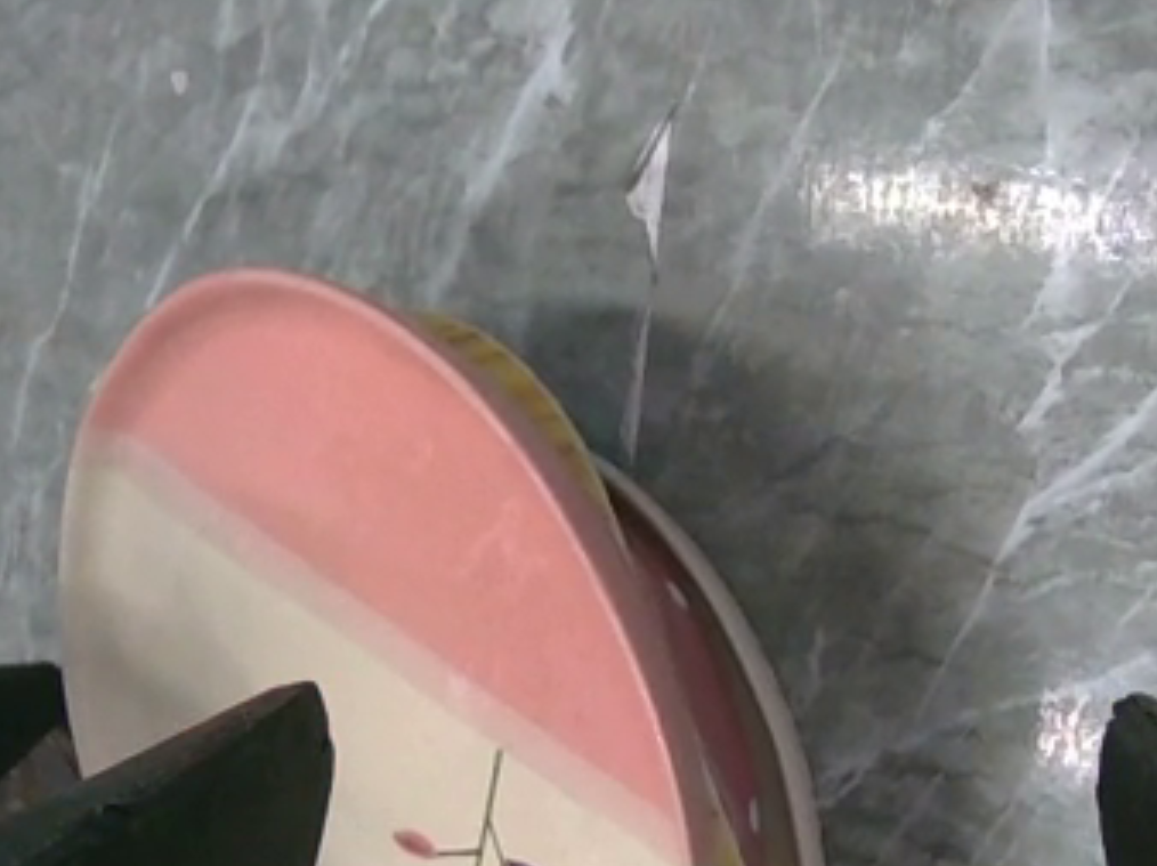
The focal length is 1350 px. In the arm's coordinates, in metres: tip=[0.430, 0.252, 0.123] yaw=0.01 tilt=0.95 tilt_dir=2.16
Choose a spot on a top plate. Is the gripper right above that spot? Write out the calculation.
Top plate: at (302, 501)
Where the gripper would land: (1100, 600)
Offset right in the image: about -0.141 m
Offset up in the image: about 0.014 m
Image right, in the arm's axes = (cos(yaw), sin(yaw)) = (cos(0.01), sin(0.01)) = (1.000, 0.010)
Image up, in the arm's axes = (-sin(yaw), cos(yaw)) = (-0.010, 1.000)
Move = offset right * image right + offset up * image up = -0.141 * (1.000, 0.010) + 0.014 * (-0.010, 1.000) = (-0.141, 0.013) m
New position = tip + move = (0.430, 0.252) + (-0.141, 0.013) = (0.289, 0.265) m
Length of the move = sqrt((-0.141)^2 + 0.013^2) = 0.142 m
Lined up (within 0.02 m)? 0.142 >= 0.02, so no
